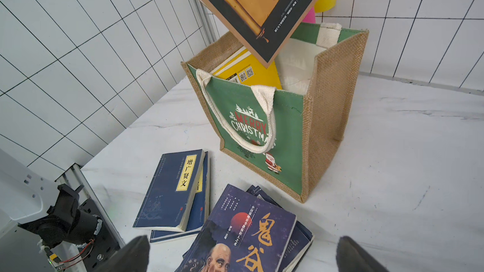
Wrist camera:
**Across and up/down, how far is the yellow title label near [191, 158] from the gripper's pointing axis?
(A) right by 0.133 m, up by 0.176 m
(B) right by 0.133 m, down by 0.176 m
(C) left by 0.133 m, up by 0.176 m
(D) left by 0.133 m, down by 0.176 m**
(D) left by 0.133 m, down by 0.176 m

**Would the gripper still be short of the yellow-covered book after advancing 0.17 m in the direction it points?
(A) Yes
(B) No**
(A) Yes

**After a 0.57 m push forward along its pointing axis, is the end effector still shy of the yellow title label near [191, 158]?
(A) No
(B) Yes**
(A) No

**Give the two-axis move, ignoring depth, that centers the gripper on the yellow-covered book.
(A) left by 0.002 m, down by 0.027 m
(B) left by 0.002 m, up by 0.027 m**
(B) left by 0.002 m, up by 0.027 m

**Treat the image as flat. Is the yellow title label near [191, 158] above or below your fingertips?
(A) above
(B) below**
(A) above

